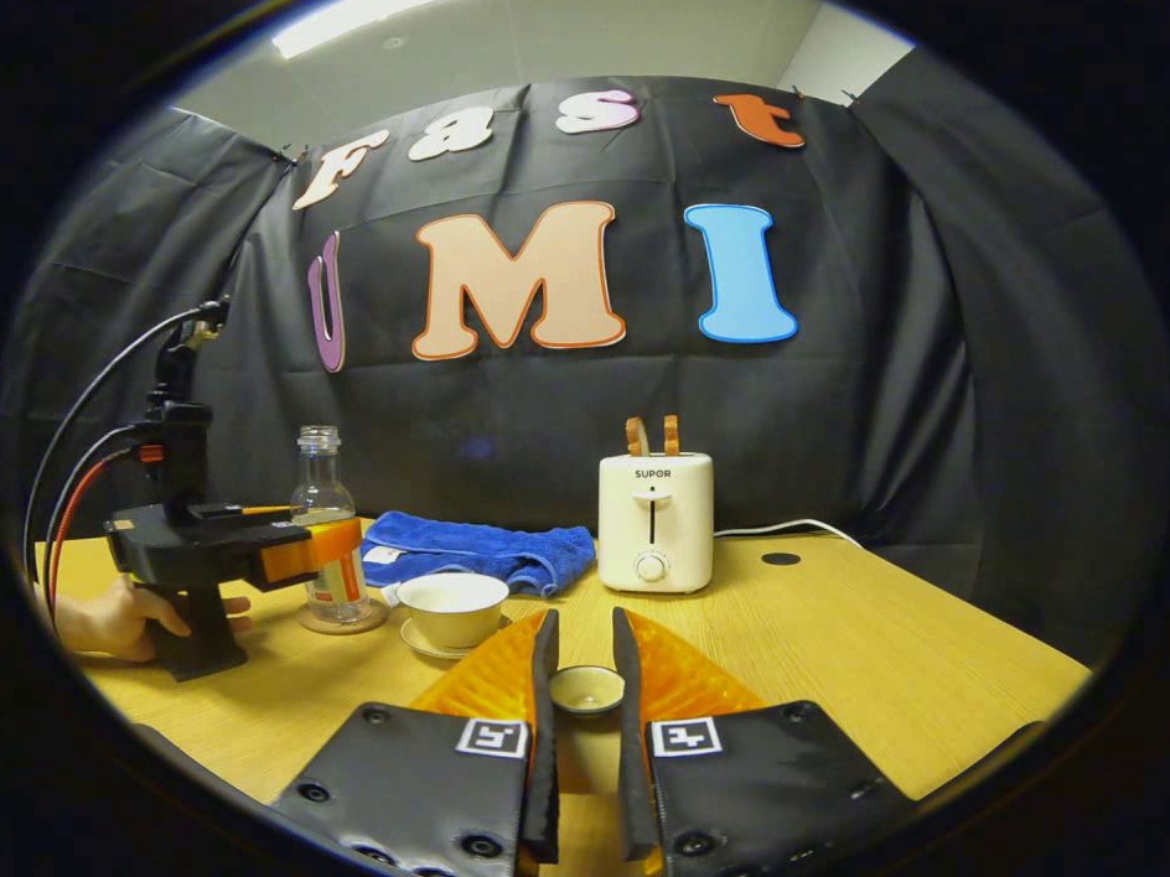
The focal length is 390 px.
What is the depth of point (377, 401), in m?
0.704
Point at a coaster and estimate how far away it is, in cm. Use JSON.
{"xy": [310, 621], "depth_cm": 27.8}
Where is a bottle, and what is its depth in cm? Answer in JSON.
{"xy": [321, 501], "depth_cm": 28.9}
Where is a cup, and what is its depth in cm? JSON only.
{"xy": [454, 600], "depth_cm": 30.2}
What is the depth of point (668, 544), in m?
0.402
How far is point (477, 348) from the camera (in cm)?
65.8
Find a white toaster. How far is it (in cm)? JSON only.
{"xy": [657, 488], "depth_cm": 40.5}
